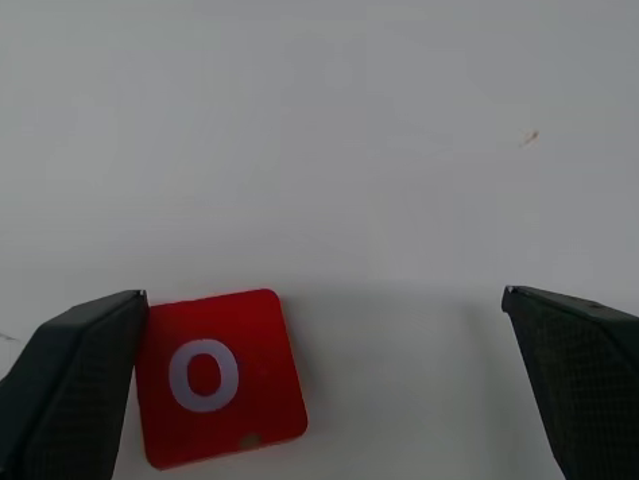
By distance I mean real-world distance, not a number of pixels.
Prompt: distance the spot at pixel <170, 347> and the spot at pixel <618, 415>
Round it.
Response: Looks like 7 cm.

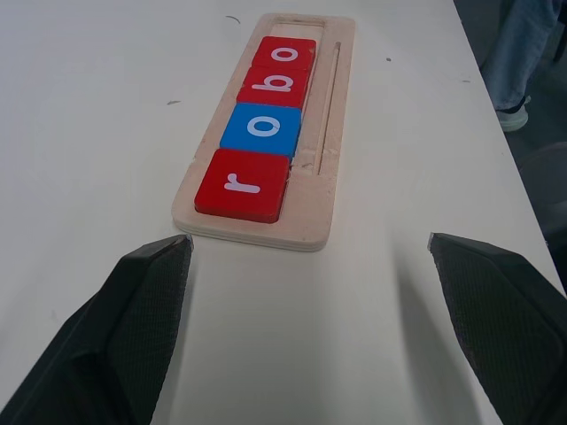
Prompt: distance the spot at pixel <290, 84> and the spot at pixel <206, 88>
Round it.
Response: Looks like 4 cm.

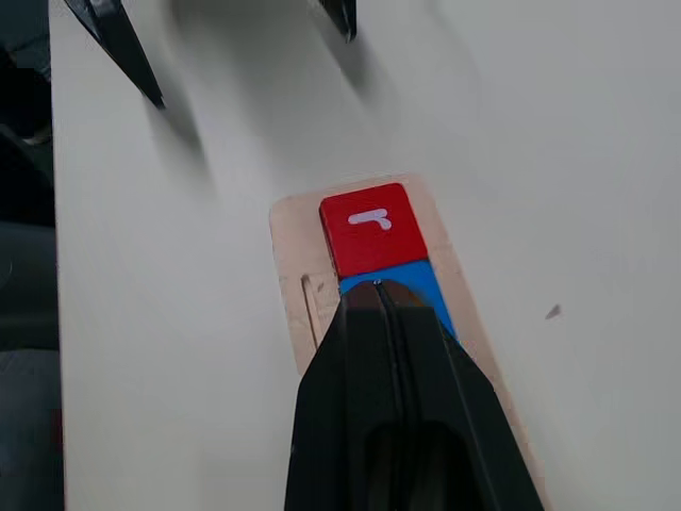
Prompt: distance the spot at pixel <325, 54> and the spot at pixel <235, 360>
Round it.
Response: Looks like 13 cm.

